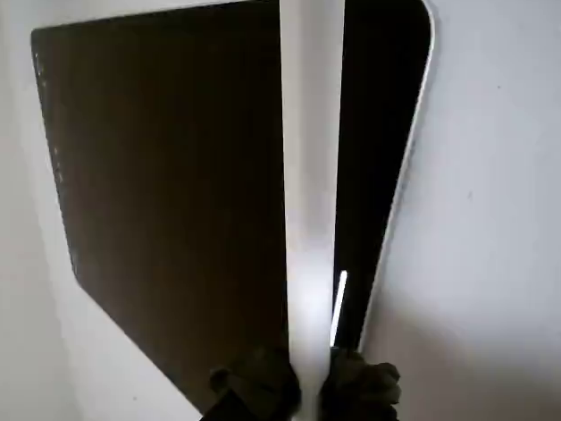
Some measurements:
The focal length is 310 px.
Would the spot at (529,265) be more than 5 inches from the camera in this shot? Return a boolean. Answer: false
Where along the depth axis is the spot at (517,313), counting from the camera (inches)? Just the number. Answer: 3.2
How much distance lies between the spot at (529,265) and the spot at (512,71), point to point (inches)? Just the number. Answer: 1.8
